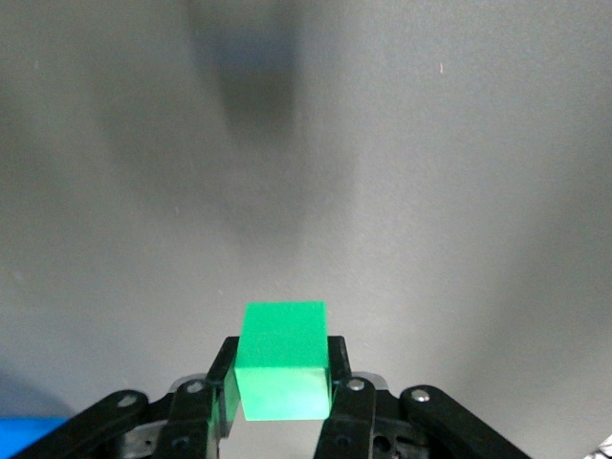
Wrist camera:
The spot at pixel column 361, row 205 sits 23cm from the camera.
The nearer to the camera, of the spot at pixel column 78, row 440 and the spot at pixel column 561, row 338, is the spot at pixel column 78, row 440.
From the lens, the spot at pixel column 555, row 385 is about 35cm away.
